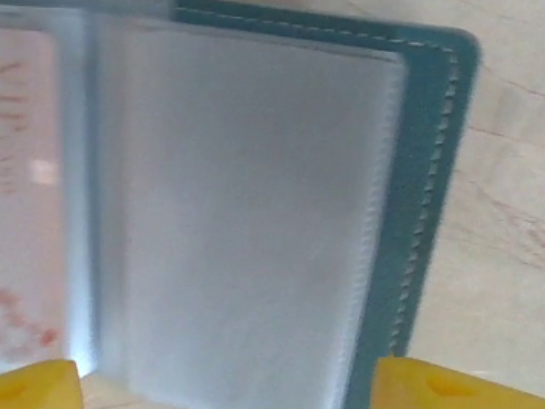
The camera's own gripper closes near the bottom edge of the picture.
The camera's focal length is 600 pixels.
Query: aim check on the card holder at (177, 193), tolerance 3 centimeters
(yes/no)
Result: Yes
Query: Would the gripper still be short of the card holder at (177, 193) after advancing 6 centimeters in the direction it points? (yes/no)
Result: No
